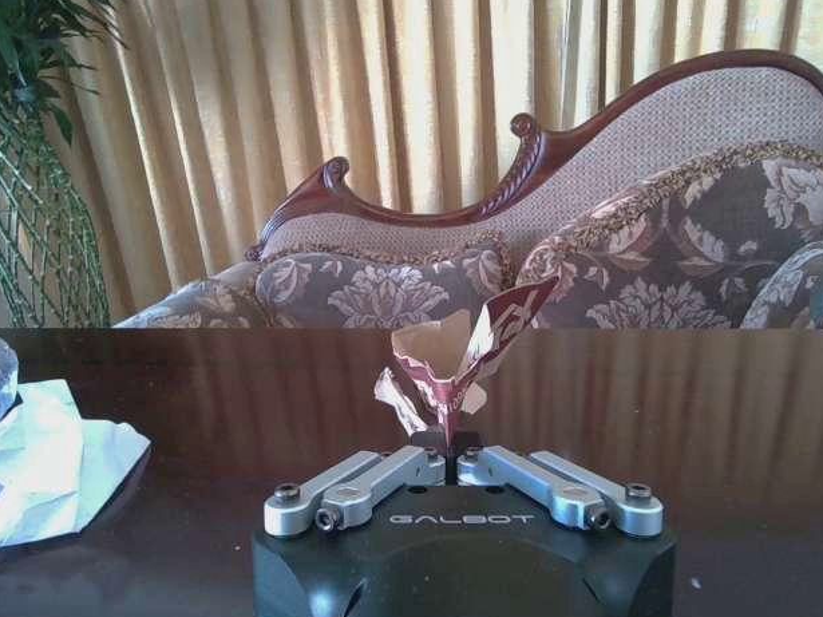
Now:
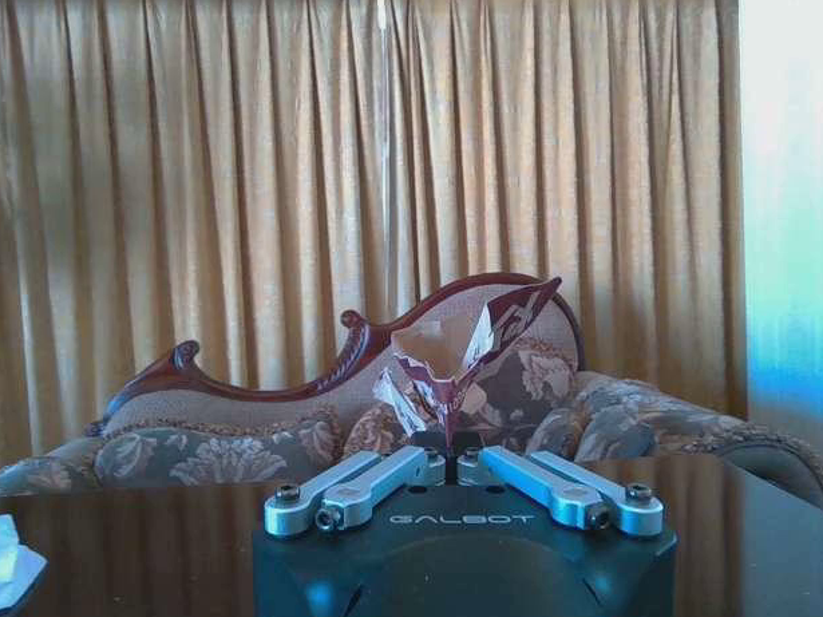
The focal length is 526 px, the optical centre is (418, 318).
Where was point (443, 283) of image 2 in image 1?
[637, 78]
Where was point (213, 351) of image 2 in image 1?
[364, 171]
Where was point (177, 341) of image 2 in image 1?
[325, 159]
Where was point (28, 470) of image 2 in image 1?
[196, 292]
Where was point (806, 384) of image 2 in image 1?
out of view
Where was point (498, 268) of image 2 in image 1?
[719, 47]
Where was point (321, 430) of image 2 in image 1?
[488, 260]
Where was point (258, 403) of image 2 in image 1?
[415, 228]
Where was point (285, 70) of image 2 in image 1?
out of view
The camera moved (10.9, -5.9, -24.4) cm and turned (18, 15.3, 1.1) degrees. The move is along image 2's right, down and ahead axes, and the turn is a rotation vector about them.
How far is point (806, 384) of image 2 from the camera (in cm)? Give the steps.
Match in image 1: out of view, so can't triangulate
Depth ≈ 173.8 cm
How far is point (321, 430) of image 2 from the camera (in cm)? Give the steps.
Match in image 1: (488, 260)
Lens distortion: small
Without the rotation = (488, 260) rotated by (-18, -15.3, -1.1) degrees = (346, 428)
Disparity in x = 346 − 321 = 25 px
Pixels from centre = 346 − 418 = -72 px
Depth = (focal length × move right − pixels from centre × move ahead) ÷ disparity = (526 × 10.9 − (-72) × (-24.4)) ÷ 25 = (5733.4 − 1756.8) ÷ 25 = 3976.6 ÷ 25 = 159.1 cm
